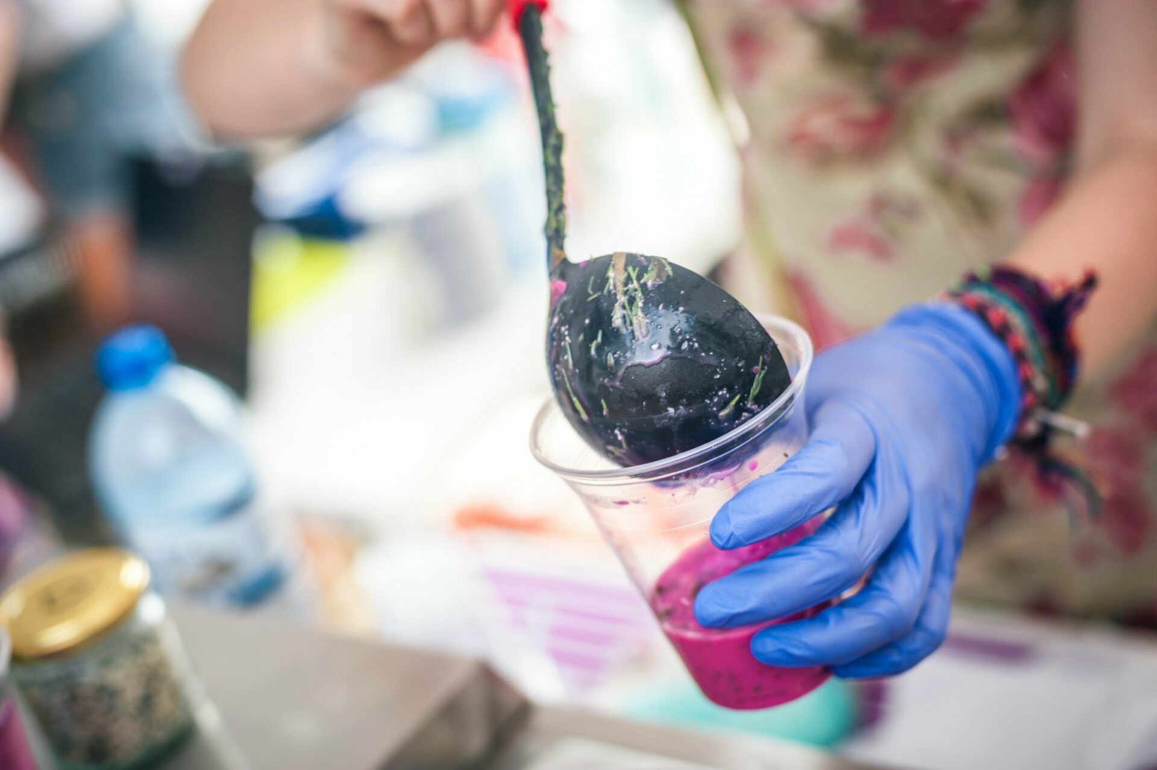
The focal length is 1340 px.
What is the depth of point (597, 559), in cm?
65.2
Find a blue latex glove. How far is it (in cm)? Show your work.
Position in the image: (883, 498)
Edges: (782, 665), (966, 314)
Size in pixels = sqrt((966 - 782)**2 + (665 - 314)**2) = 396 px
Physical size ~ 12.7 cm
Depth = focal length * physical size / size in pixels = 1340 * 12.7 / 396 = 43.0 cm
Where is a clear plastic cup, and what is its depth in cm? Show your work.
Position in the image: (684, 518)
Edges: (733, 705), (760, 316)
Size in pixels = sqrt((760 - 733)**2 + (705 - 316)**2) = 390 px
Physical size ~ 12.1 cm
Depth = focal length * physical size / size in pixels = 1340 * 12.1 / 390 = 41.6 cm
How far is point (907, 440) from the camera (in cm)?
44.0
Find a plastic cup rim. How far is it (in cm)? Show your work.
Position in the image: (701, 450)
Edges: (563, 477), (810, 368)
Size in pixels = sqrt((810 - 563)**2 + (477 - 368)**2) = 270 px
Physical size ~ 7.7 cm
Depth = focal length * physical size / size in pixels = 1340 * 7.7 / 270 = 38.2 cm
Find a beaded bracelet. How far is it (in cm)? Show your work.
Position in the image: (1036, 359)
Edges: (1010, 269), (1089, 512)
Size in pixels = sqrt((1089 - 1010)**2 + (512 - 269)**2) = 256 px
Physical size ~ 9.1 cm
Depth = focal length * physical size / size in pixels = 1340 * 9.1 / 256 = 47.6 cm
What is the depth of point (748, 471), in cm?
40.4
